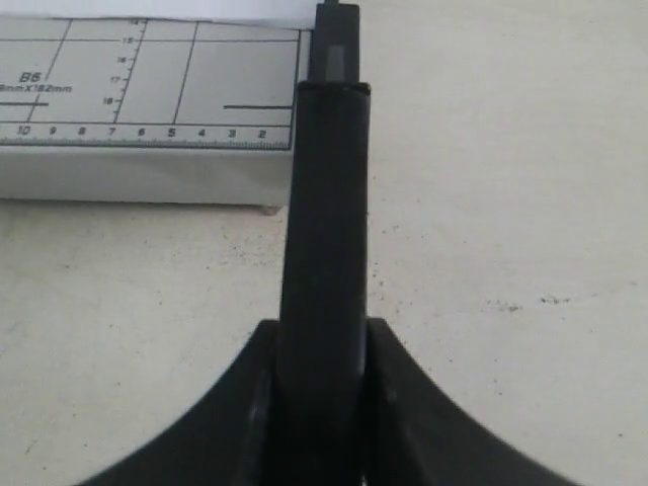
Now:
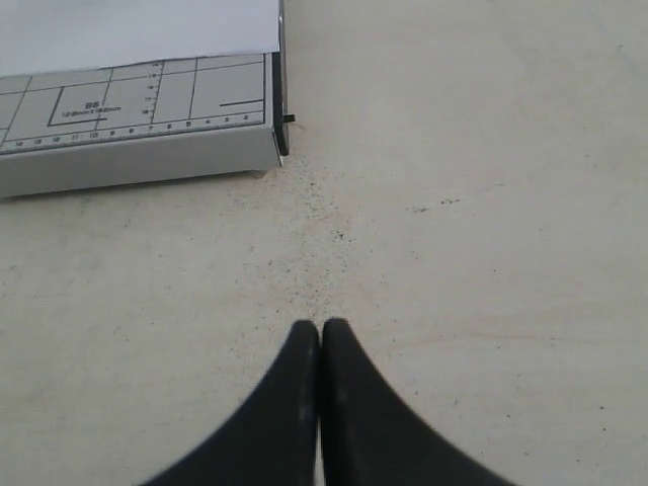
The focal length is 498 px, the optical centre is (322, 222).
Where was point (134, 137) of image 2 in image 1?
[84, 143]
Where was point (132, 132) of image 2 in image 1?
[83, 133]
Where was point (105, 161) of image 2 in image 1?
[41, 171]
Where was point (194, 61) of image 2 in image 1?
[194, 26]
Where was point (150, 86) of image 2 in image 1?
[121, 58]
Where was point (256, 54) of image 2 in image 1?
[288, 28]
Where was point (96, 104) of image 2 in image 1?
[37, 77]
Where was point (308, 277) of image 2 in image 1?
hidden
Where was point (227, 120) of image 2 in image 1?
[232, 135]
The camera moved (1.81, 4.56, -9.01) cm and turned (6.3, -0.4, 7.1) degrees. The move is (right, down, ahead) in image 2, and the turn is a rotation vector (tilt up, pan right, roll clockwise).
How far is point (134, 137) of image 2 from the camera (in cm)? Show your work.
Same point in image 1: (84, 143)
Lens distortion: small
Corrected for the turn = (84, 143) rotated by (-6.3, 0.4, -7.1) degrees = (86, 228)
Shift in y = 228 − 137 = 91 px
Pixels from centre = 228 − 222 = 6 px
Depth = (focal length × move down − pixels from centre × move ahead) ÷ shift = (498 × 4.56 − 6 × (-9.01)) ÷ 91 = (2270.88 − (-54.06)) ÷ 91 = 2324.94 ÷ 91 = 25.5 cm
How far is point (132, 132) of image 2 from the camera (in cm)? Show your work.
Same point in image 1: (83, 133)
Lens distortion: small
Corrected for the turn = (83, 133) rotated by (-6.3, 0.4, -7.1) degrees = (84, 218)
Shift in y = 218 − 132 = 86 px
Pixels from centre = 218 − 222 = -4 px
Depth = (focal length × move down − pixels from centre × move ahead) ÷ shift = (498 × 4.56 − (-4) × (-9.01)) ÷ 86 = (2270.88 − 36.04) ÷ 86 = 2234.84 ÷ 86 = 26.0 cm
